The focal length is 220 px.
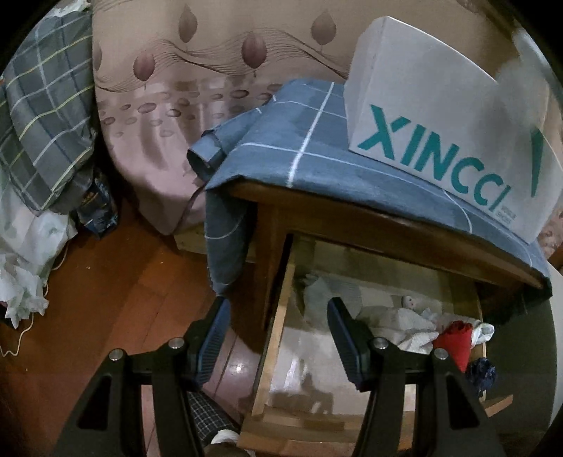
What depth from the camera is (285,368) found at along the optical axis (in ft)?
0.828

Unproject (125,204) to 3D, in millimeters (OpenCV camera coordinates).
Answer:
(-639, -159, 731)

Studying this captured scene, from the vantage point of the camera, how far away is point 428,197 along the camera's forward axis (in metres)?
0.118

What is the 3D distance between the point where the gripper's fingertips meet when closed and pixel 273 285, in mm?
187

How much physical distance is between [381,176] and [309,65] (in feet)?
1.407

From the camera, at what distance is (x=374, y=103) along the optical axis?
0.118 metres

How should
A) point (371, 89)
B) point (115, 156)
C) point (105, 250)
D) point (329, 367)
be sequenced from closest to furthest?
point (371, 89) < point (329, 367) < point (115, 156) < point (105, 250)

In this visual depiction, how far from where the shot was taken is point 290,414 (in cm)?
18.0

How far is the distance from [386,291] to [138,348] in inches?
23.95

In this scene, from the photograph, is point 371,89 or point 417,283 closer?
point 371,89

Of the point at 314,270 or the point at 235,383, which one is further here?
the point at 235,383

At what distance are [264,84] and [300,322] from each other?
0.485 meters

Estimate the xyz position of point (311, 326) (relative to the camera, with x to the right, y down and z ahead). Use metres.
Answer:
(0.048, 0.121, 0.291)

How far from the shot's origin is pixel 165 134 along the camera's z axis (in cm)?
43.2

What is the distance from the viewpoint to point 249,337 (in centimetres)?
51.0

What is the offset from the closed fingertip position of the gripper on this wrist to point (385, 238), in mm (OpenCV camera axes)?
(100, -38, 54)

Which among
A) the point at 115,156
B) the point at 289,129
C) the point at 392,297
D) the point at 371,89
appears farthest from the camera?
the point at 115,156

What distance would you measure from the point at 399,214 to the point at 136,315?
649 mm

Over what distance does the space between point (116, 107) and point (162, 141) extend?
0.176 meters

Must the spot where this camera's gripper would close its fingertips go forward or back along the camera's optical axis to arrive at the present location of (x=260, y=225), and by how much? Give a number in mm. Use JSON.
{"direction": "forward", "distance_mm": 83}

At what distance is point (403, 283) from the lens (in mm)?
348

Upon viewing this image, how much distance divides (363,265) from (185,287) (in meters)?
0.474

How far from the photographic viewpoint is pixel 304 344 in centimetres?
27.5

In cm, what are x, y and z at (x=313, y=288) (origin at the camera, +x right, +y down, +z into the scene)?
(4.7, 6.2, 28.3)

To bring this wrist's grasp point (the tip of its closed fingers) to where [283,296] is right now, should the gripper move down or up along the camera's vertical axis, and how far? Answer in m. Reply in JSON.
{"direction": "down", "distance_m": 0.028}

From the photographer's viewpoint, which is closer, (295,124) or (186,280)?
(295,124)

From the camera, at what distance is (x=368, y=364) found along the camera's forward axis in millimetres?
66
